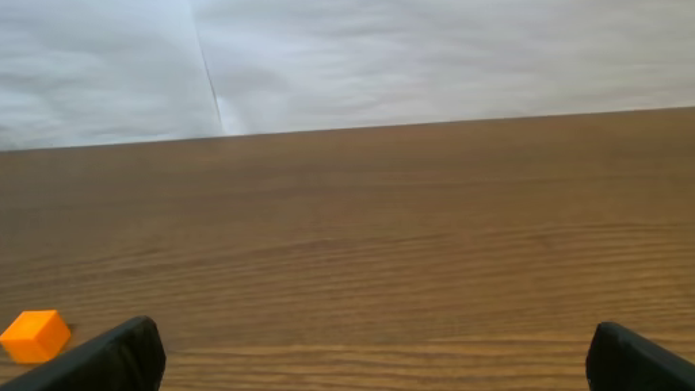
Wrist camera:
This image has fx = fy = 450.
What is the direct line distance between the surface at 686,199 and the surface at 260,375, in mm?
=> 426 mm.
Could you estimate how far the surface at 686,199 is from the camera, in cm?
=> 41.7 cm.
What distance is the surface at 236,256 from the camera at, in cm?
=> 41.5 cm.
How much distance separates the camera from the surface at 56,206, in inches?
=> 21.0 in.
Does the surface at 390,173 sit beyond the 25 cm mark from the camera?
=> Yes.
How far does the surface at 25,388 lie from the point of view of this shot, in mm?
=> 70 mm.
